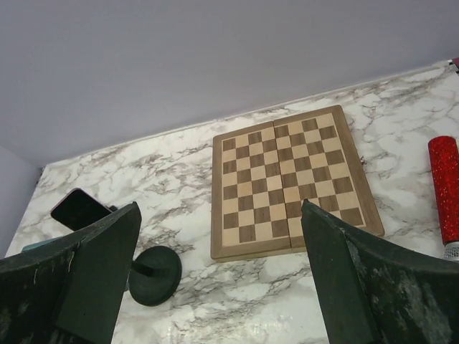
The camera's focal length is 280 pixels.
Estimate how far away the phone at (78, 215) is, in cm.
53.1
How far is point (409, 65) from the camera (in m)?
0.60
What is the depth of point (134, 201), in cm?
67.5
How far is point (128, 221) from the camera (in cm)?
13.3
